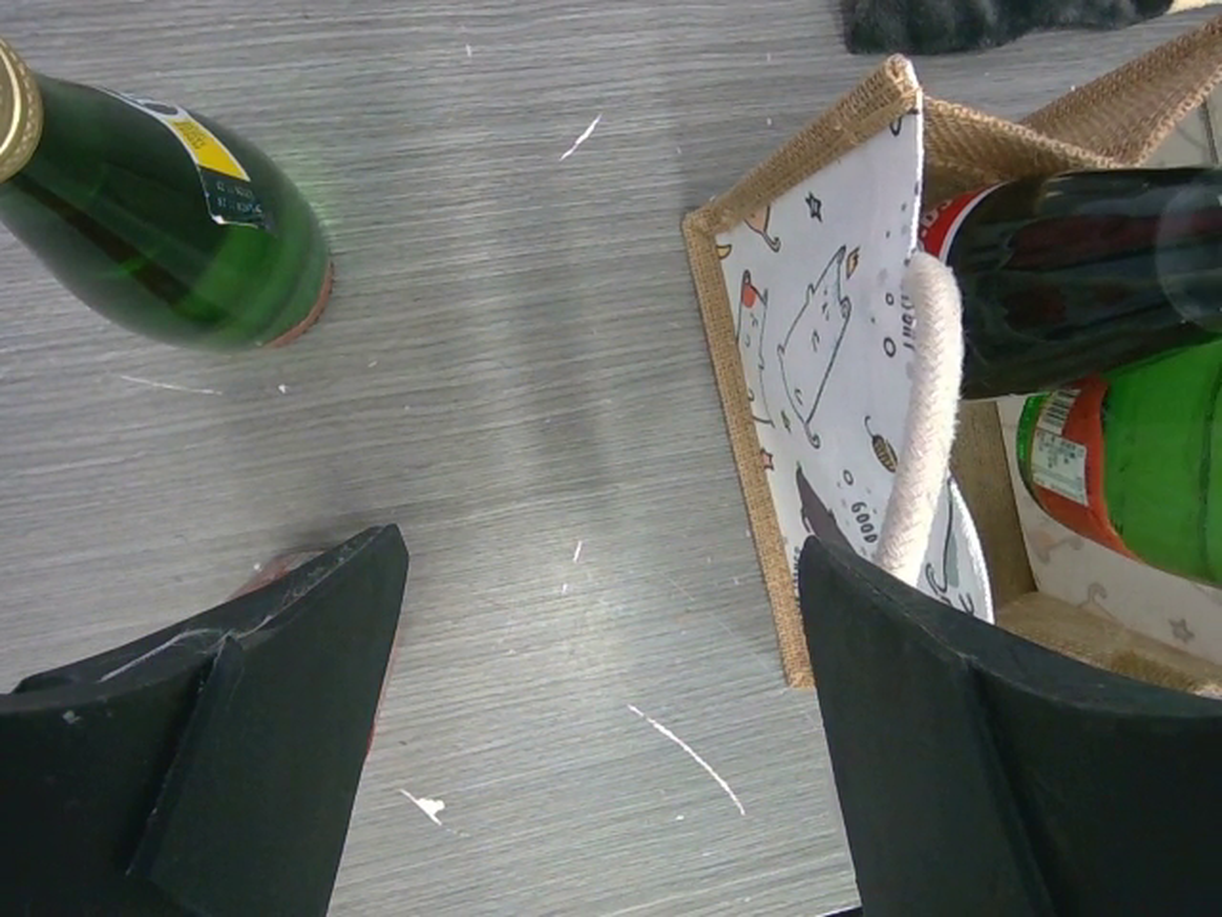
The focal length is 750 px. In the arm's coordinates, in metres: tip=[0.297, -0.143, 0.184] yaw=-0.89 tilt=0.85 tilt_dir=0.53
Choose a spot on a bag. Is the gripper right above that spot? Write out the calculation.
Bag: at (841, 268)
Where the gripper would land: (536, 482)
Error right in the image ≈ 0.081 m
Error up in the image ≈ 0.072 m
Image right, in the arm's axes = (cos(yaw), sin(yaw)) = (cos(-0.89), sin(-0.89)) = (0.629, -0.777)
Image up, in the arm's axes = (-sin(yaw), cos(yaw)) = (0.777, 0.629)
Move = error right × image right + error up × image up = 0.081 × (0.629, -0.777) + 0.072 × (0.777, 0.629) = (0.107, -0.018) m
New position = tip + move = (0.297, -0.143) + (0.107, -0.018) = (0.404, -0.161) m
Distance to move = √(0.107² + (-0.018)²) = 0.109 m
Lined up (within 0.02 m)? 0.109 ≥ 0.02, so no
